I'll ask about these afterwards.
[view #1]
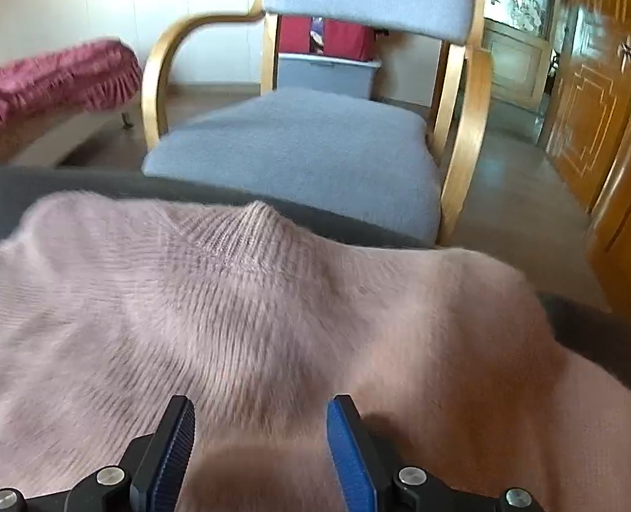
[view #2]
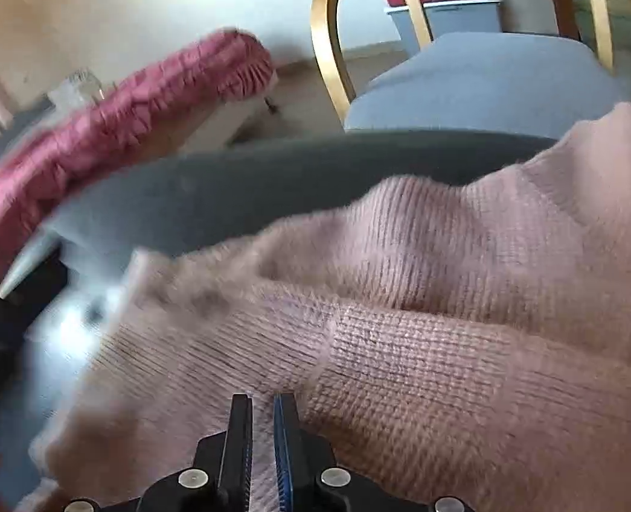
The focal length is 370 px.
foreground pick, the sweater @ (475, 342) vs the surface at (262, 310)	the sweater @ (475, 342)
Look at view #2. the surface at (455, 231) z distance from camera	15.5 centimeters
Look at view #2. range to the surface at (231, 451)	8.0 centimeters
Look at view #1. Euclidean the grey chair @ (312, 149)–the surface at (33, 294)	46.2 centimeters
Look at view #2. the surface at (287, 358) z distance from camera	12.9 centimeters
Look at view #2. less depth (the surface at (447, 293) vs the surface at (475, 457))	the surface at (475, 457)
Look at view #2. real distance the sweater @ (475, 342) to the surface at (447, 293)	2.8 centimeters
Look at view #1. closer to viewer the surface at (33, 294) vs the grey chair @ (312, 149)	the surface at (33, 294)
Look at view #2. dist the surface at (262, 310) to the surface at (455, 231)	8.9 centimeters
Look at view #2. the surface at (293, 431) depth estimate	9.1 centimeters
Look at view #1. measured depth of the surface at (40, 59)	130.7 centimeters
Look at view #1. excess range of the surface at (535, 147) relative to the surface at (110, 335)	213.0 centimeters
